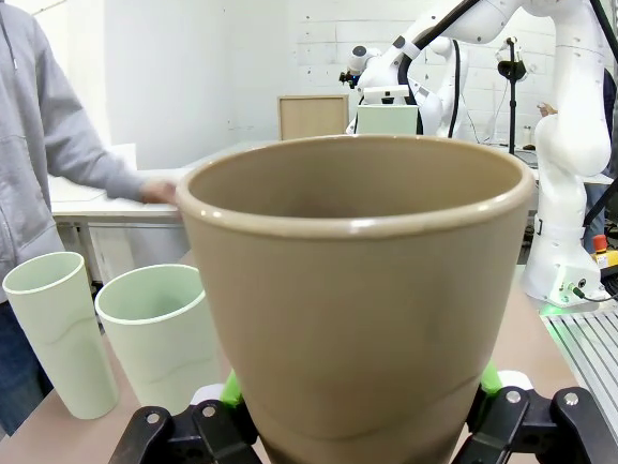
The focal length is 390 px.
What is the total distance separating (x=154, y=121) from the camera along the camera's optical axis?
2.157 m

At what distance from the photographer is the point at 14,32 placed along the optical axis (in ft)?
1.686

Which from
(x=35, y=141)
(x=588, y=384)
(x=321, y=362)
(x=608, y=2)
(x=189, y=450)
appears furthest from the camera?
(x=608, y=2)

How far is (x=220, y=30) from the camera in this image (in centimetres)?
300.5

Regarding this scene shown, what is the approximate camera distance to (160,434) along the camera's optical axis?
85 millimetres

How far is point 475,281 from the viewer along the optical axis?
63 millimetres

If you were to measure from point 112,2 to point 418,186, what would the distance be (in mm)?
2152

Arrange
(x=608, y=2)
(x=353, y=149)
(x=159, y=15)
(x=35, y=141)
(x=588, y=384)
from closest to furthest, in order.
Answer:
1. (x=353, y=149)
2. (x=588, y=384)
3. (x=35, y=141)
4. (x=159, y=15)
5. (x=608, y=2)

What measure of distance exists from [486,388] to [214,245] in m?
0.084

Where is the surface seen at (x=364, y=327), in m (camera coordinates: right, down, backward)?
(0.009, 0.016, -0.063)

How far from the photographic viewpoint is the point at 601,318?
2.144 ft

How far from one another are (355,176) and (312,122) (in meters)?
2.253

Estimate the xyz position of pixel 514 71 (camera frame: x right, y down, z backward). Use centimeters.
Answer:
(107.9, -85.0, -172.6)

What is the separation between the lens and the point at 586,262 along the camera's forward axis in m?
0.717

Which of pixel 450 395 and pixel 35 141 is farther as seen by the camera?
pixel 35 141

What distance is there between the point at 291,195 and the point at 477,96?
10.562ft

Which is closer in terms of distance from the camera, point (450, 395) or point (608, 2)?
point (450, 395)

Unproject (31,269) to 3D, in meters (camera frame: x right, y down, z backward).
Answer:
(-0.278, 0.038, -0.317)

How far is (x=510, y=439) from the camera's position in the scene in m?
0.074

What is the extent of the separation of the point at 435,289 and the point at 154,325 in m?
0.214

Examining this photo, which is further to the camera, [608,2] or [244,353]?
[608,2]

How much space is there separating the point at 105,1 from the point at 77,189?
1059 mm

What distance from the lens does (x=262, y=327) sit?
6.9 centimetres
